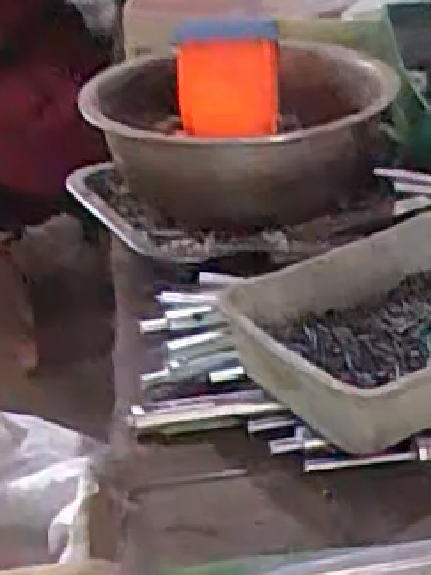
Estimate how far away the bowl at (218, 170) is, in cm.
78.5
